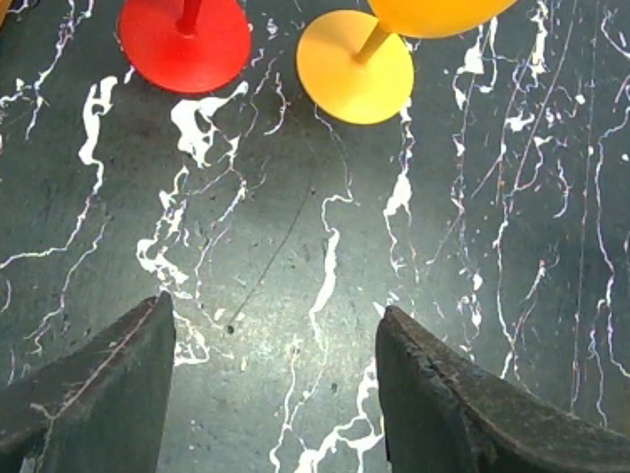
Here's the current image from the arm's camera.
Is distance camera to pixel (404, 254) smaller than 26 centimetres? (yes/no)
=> No.
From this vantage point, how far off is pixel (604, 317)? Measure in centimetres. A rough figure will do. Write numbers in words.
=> Forty-one centimetres.
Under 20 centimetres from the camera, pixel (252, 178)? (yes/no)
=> No.
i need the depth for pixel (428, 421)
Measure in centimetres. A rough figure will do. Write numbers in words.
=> Ten centimetres.
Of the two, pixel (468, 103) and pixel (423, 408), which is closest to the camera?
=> Pixel (423, 408).
